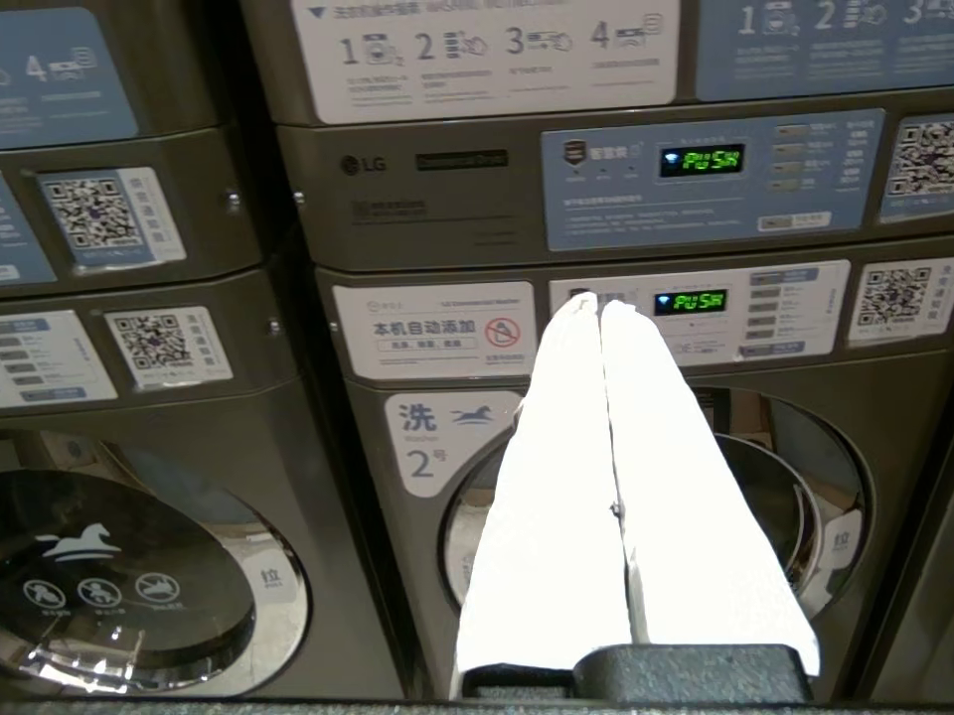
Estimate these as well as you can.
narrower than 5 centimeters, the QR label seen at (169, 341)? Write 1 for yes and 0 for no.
0
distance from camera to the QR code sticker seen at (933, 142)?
55.6 centimeters
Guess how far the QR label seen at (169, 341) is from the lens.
64.7 centimeters
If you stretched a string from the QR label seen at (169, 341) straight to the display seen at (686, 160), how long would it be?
51.7 centimeters
